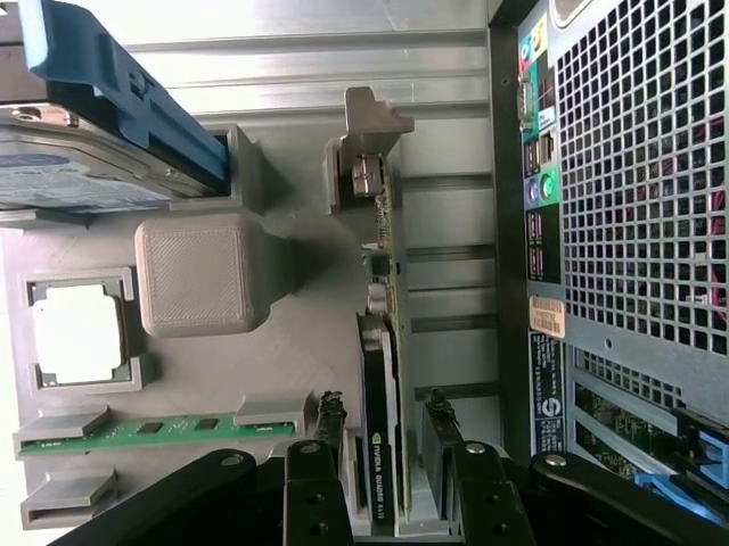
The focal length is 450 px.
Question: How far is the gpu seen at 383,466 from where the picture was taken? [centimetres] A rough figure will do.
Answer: 18 cm

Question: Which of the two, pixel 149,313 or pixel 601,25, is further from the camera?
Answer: pixel 601,25

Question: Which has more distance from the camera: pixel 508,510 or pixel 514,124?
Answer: pixel 514,124

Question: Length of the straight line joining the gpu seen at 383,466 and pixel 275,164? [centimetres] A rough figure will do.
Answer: 16 cm

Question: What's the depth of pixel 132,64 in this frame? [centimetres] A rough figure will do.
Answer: 12 cm

